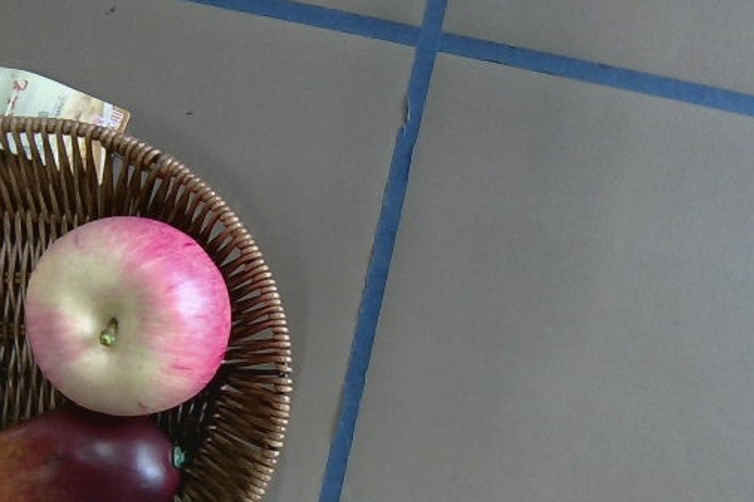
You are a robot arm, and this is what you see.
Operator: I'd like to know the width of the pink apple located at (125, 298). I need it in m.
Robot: around 0.079 m
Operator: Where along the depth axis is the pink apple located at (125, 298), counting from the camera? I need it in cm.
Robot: around 26.2 cm
